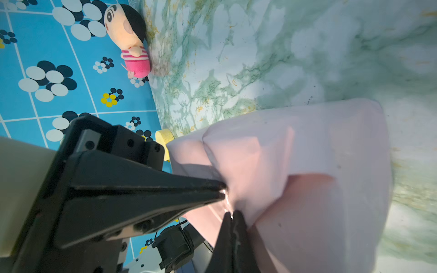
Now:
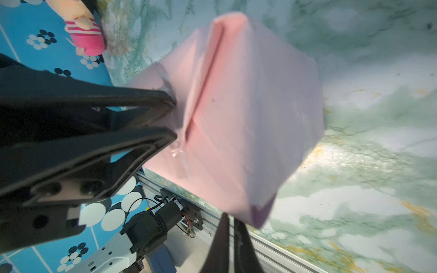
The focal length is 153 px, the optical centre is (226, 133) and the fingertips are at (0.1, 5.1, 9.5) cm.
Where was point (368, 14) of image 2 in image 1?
out of view
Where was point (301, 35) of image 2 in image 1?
[361, 72]
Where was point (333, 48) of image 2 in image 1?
[407, 90]
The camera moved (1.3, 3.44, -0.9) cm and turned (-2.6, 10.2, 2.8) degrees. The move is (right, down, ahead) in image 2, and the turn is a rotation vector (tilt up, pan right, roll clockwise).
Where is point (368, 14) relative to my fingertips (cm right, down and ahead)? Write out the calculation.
Same point in image 1: out of view, so can't triangulate
Depth by eye ≈ 12.6 cm
Right of the camera ≈ 11.7 cm
Down from the camera ≈ -9.3 cm
From the fingertips = (right, down, depth) - fingertips = (11.7, -9.3, 12.6) - (0.1, 5.1, 9.5) = (11.6, -14.4, 3.1) cm
Between the fingers? no
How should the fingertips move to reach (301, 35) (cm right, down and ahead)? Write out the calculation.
Same point in image 1: (361, 72)
Lens distortion: small, but non-square pixels can throw off triangulation
Depth by eye ≈ 15.9 cm
Right of the camera ≈ 7.7 cm
Down from the camera ≈ -9.6 cm
From the fingertips = (right, down, depth) - fingertips = (7.7, -9.6, 15.9) - (0.1, 5.1, 9.5) = (7.6, -14.7, 6.4) cm
Between the fingers? no
